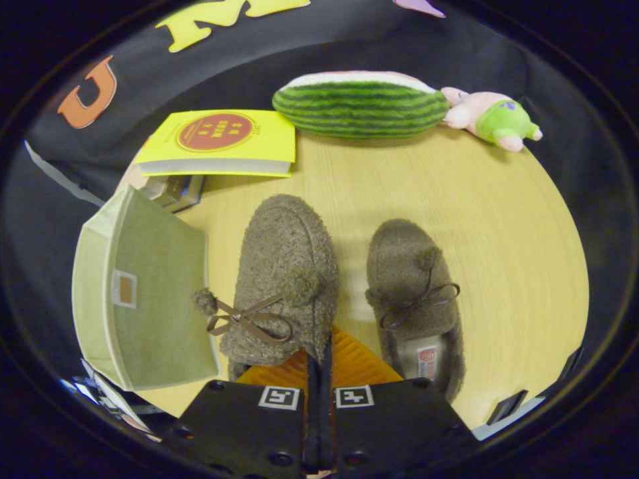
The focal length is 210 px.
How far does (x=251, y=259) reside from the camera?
13.2 centimetres

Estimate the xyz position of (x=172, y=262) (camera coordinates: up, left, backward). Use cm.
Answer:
(-3.3, 19.1, -22.8)

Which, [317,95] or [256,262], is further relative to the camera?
[317,95]

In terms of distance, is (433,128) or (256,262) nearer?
(256,262)

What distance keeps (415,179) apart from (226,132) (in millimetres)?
322

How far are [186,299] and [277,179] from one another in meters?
0.26

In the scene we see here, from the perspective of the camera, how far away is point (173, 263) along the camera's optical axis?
23.0 centimetres

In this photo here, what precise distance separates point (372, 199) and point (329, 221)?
2.75 inches

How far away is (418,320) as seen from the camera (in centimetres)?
15.1

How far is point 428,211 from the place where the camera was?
0.26 m

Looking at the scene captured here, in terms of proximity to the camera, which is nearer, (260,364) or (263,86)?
(260,364)

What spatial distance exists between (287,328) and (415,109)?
339mm

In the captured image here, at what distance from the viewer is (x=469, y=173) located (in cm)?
27.5

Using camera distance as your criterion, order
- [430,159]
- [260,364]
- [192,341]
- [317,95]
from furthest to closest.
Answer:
1. [430,159]
2. [317,95]
3. [192,341]
4. [260,364]

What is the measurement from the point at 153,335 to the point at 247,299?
16.4 cm

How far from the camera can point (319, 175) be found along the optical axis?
1.087 ft

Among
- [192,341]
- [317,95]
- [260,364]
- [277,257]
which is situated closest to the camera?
[260,364]

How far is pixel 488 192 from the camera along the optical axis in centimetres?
25.3

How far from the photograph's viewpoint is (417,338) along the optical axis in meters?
0.15

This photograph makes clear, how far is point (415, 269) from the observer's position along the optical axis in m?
0.18

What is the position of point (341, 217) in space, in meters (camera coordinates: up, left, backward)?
(0.035, -0.029, -0.288)

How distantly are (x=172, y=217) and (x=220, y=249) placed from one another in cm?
9.7

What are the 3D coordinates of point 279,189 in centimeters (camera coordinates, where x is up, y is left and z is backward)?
(9.2, 6.5, -33.6)
